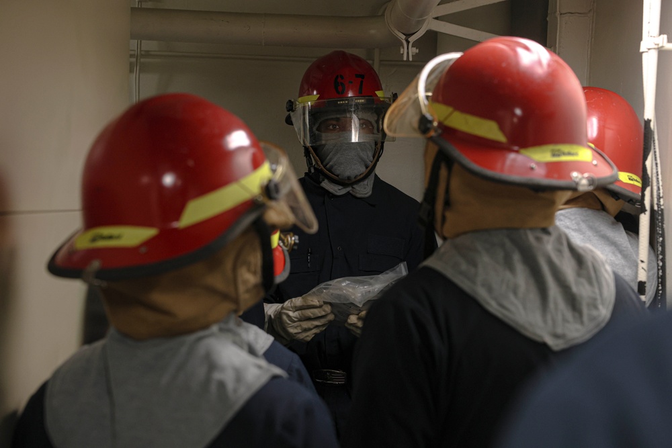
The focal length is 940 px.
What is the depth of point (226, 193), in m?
1.466
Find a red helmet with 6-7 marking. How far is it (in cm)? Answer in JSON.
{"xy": [339, 101], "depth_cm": 246.1}
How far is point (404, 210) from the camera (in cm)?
247.5
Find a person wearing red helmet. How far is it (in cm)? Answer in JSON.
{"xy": [341, 217], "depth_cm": 242.6}
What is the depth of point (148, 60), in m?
3.121
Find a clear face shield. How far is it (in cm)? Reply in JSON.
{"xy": [341, 119], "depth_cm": 248.1}
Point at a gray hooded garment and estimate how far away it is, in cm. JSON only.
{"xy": [532, 282], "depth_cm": 155.4}
